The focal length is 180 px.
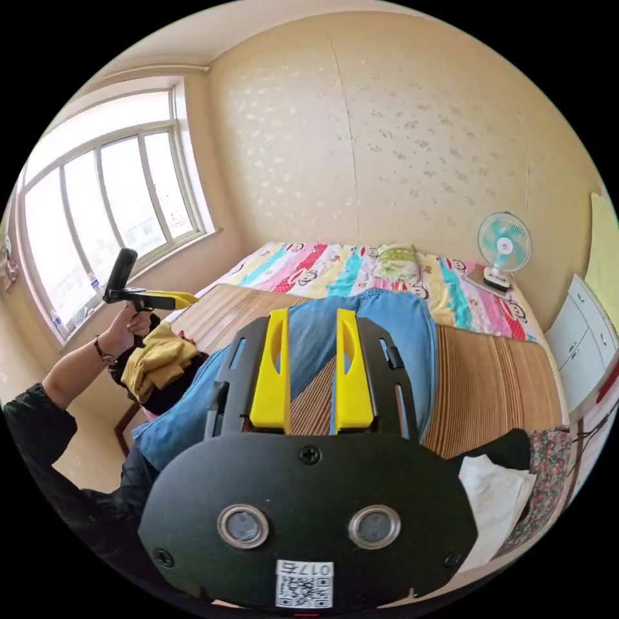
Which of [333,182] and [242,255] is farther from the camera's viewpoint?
[242,255]

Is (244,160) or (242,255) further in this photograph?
(242,255)

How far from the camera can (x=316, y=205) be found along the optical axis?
1.334m

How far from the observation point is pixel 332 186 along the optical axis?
1.177 metres

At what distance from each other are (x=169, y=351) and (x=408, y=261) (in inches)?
51.89

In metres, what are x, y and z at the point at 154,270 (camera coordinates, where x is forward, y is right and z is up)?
(1.148, -1.305, 0.374)

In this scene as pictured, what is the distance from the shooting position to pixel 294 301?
3.028 ft

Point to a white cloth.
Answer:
(497, 497)

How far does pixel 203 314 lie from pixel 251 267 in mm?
575

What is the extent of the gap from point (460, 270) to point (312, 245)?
1199mm

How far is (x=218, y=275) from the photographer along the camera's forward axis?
1.721 metres

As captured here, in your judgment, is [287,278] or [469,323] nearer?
[469,323]

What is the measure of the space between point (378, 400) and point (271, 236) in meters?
1.894

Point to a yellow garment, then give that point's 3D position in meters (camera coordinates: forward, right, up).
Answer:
[155, 360], at (0.452, -0.507, -0.149)

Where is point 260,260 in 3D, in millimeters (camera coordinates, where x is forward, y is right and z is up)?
(1442, -421, 457)

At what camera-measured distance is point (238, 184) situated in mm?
1452

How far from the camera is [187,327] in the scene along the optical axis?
906 millimetres

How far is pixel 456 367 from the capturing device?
50.8 cm

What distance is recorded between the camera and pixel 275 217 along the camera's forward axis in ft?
5.095
